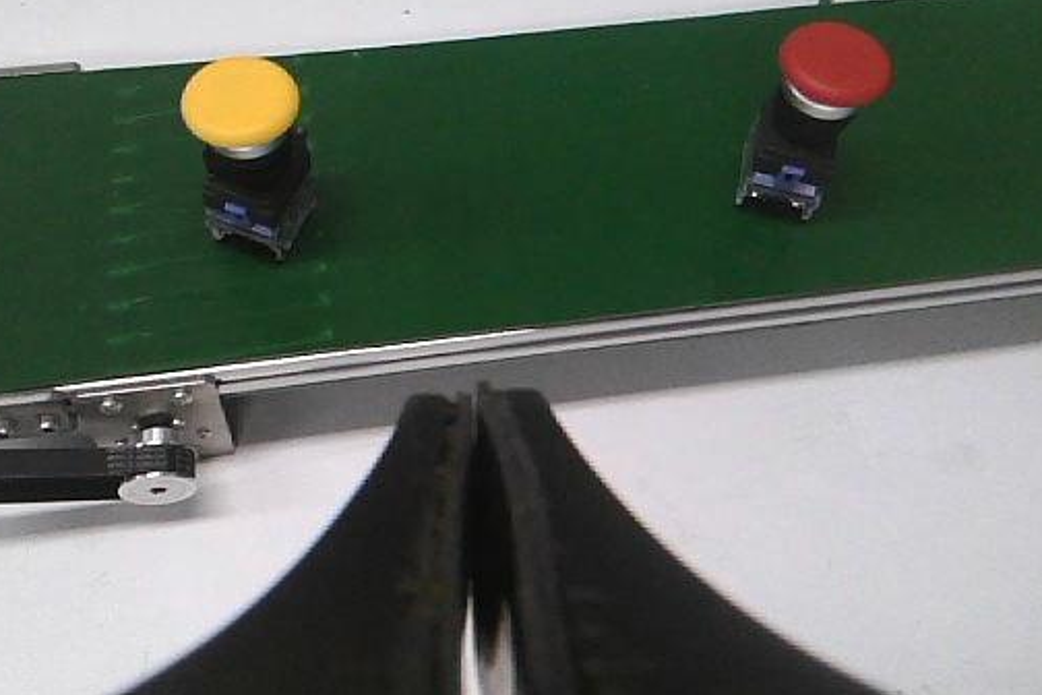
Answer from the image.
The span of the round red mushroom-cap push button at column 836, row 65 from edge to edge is 3.7 centimetres.
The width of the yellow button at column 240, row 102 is 3.8 centimetres.
